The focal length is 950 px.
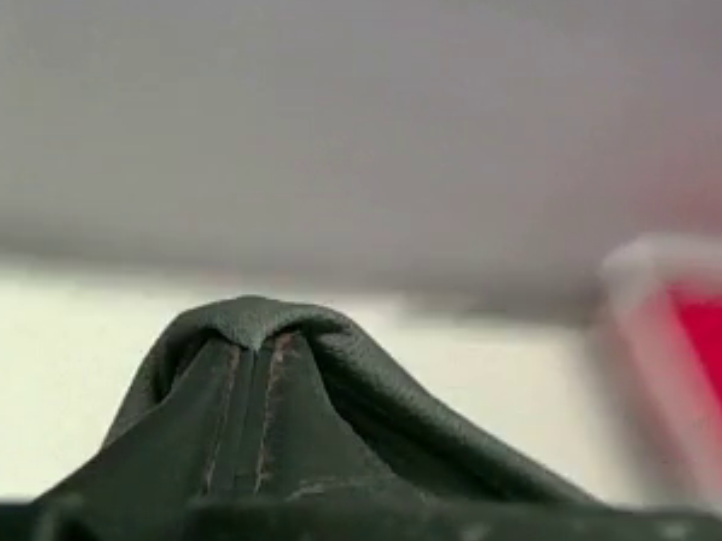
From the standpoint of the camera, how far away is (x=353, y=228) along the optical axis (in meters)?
0.800

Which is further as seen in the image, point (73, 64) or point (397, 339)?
point (397, 339)

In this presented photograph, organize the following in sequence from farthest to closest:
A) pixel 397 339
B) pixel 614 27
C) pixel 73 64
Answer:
pixel 397 339, pixel 614 27, pixel 73 64

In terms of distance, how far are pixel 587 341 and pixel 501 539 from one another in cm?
90.0

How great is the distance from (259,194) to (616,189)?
0.313 m

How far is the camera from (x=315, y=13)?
619 mm

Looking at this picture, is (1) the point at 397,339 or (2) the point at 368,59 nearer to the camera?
(2) the point at 368,59

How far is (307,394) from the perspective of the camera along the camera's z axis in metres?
0.111

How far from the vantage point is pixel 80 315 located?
0.708 meters

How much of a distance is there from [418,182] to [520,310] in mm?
222

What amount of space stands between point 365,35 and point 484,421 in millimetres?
340

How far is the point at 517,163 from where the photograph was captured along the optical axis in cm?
77.8

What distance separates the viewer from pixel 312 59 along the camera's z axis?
0.649 meters

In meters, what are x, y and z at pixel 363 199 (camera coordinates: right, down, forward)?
(0.001, -0.058, 0.774)

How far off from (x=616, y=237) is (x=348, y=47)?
0.365 m

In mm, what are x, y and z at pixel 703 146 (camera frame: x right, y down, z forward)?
(286, -105, 811)

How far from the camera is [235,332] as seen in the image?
0.454 feet

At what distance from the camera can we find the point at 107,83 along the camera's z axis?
0.626 meters

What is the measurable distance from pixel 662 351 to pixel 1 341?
55.1 cm

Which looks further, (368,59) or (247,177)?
(247,177)

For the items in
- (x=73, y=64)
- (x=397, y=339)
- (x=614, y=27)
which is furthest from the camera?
(x=397, y=339)

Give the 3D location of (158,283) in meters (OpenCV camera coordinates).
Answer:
(-0.164, 0.010, 0.758)

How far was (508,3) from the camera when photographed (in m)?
0.646
